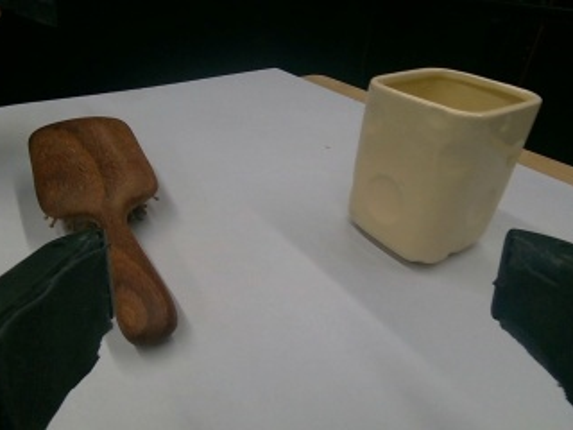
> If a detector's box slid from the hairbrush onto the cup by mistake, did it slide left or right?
right
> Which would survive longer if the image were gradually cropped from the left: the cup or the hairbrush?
the cup
